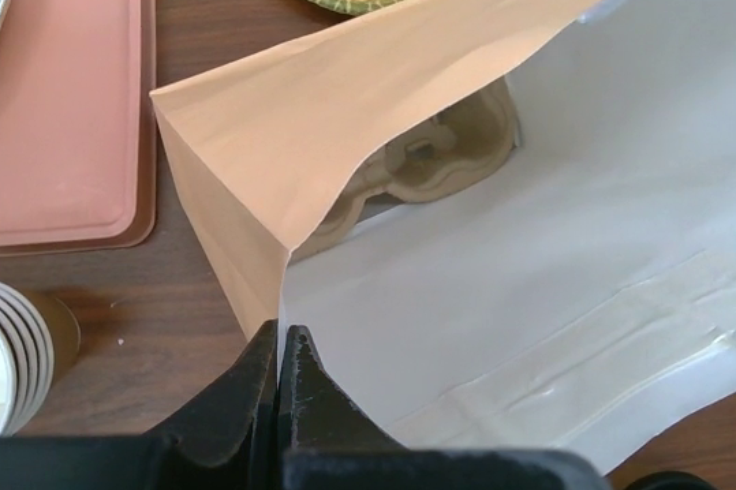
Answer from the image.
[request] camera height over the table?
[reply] 383 mm
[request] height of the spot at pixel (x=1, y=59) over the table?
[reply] 17 mm
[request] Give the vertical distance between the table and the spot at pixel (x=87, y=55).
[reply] 16 mm
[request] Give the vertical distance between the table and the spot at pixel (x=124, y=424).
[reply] 0 mm
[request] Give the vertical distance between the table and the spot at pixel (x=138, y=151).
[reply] 38 mm
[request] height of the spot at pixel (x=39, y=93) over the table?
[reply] 17 mm
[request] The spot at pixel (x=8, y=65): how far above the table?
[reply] 17 mm
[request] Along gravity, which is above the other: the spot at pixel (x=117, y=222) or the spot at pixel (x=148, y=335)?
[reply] the spot at pixel (x=117, y=222)
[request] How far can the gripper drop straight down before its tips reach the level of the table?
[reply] 234 mm
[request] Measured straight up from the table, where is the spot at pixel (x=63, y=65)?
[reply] 16 mm
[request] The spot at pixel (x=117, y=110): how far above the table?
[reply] 17 mm
